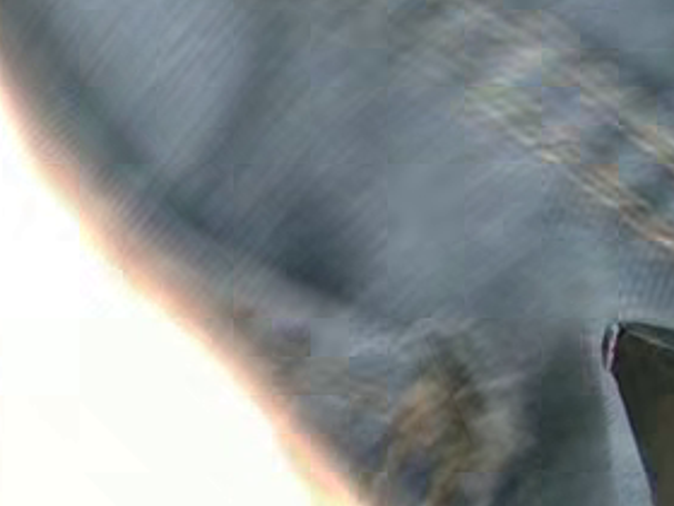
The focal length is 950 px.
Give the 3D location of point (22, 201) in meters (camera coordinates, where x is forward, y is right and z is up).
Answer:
(0.125, -0.043, 0.007)

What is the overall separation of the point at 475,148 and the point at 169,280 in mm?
43

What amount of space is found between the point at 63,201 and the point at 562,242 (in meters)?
0.065

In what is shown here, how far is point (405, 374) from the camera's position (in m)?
0.113

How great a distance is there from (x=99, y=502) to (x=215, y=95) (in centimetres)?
5.5

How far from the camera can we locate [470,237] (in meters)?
0.119

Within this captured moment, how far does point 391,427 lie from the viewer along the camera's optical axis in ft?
0.363

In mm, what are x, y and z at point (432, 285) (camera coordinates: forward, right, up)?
(117, 11, -4)

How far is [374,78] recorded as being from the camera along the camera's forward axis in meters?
0.126

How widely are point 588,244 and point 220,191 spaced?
1.81 inches

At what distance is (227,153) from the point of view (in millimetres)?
121

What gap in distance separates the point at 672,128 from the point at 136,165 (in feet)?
0.228

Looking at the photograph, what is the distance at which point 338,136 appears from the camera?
12.3 cm

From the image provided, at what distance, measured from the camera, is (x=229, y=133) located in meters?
0.122

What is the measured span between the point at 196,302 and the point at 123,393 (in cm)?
1.6

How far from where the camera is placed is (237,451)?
0.397 feet

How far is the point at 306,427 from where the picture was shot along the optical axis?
113 millimetres

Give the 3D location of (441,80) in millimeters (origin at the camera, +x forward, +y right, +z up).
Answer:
(126, 13, 23)
